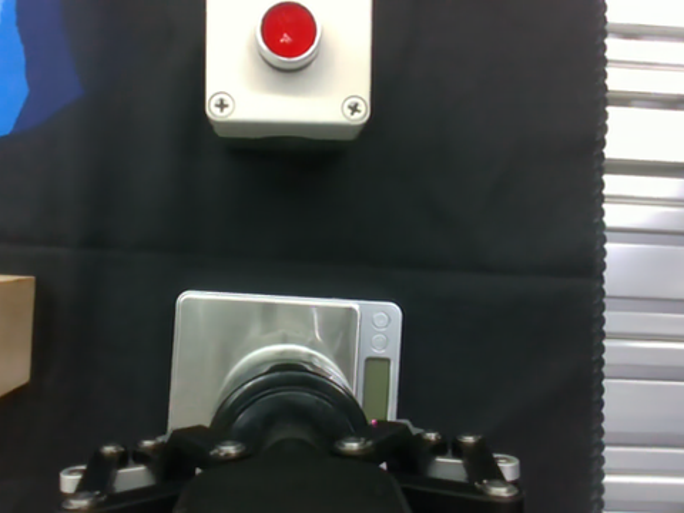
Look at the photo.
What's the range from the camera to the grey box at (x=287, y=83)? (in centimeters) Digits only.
28.7
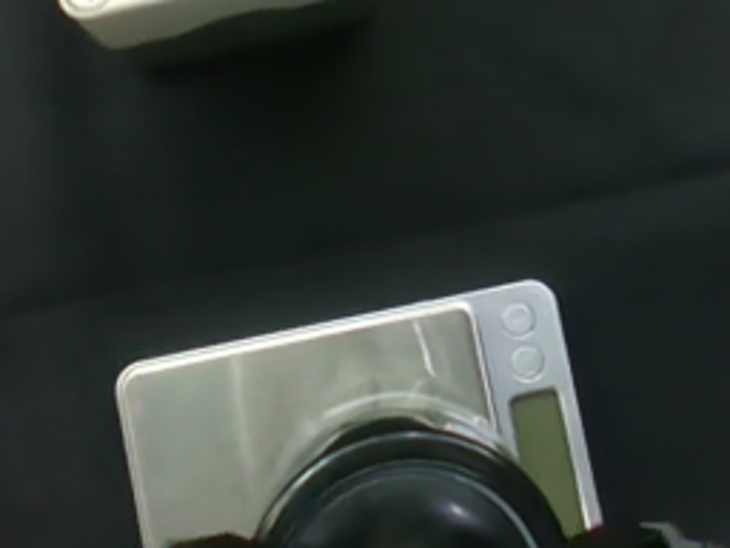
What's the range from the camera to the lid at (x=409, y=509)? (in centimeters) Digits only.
22.0
